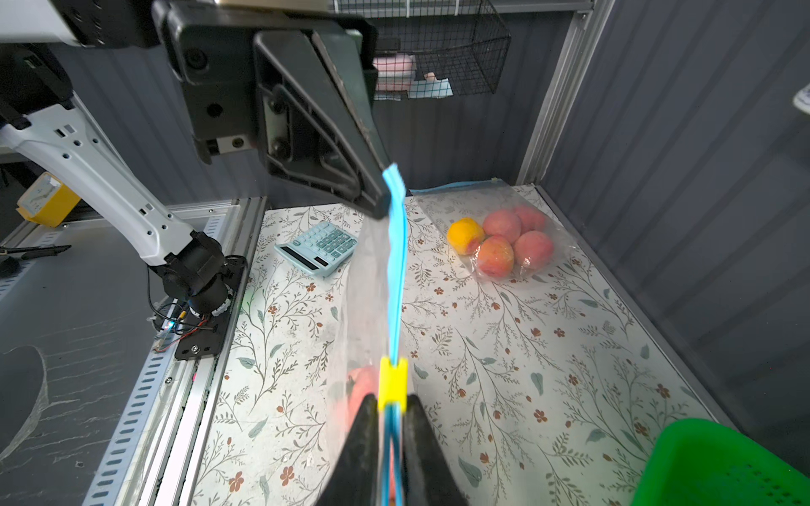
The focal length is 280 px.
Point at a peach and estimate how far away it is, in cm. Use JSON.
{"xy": [502, 224], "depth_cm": 55.2}
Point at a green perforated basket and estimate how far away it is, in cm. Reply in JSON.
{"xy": [707, 466], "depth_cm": 30.9}
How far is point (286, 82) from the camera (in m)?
0.109
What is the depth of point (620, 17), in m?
0.510
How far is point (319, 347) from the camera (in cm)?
47.7
